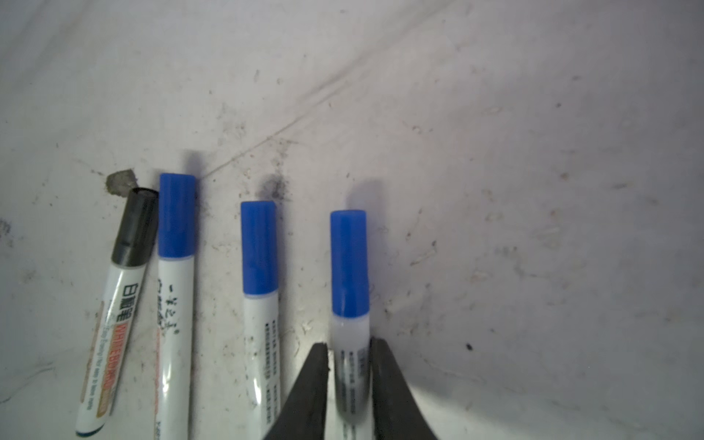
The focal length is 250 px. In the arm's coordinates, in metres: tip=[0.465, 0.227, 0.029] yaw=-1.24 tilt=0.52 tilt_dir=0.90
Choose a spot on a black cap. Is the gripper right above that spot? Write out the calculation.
Black cap: at (136, 228)
Spot straight below the gripper: (344, 353)
Offset right in the picture ≈ -0.098 m
Offset up in the picture ≈ 0.043 m
Picture right, in the arm's axes = (cos(yaw), sin(yaw)) = (cos(-1.24), sin(-1.24)) = (0.325, -0.946)
Picture up, in the arm's axes = (-sin(yaw), cos(yaw)) = (0.946, 0.325)
Move = offset right · picture right + offset up · picture up = -0.098 · (0.325, -0.946) + 0.043 · (0.946, 0.325) = (0.009, 0.107) m
Goal = tip + move = (0.465, 0.227) + (0.009, 0.107) = (0.474, 0.334) m
Distance to move = √(0.009² + 0.107²) = 0.107 m
Lined up (within 0.02 m)? 0.107 ≥ 0.02, so no
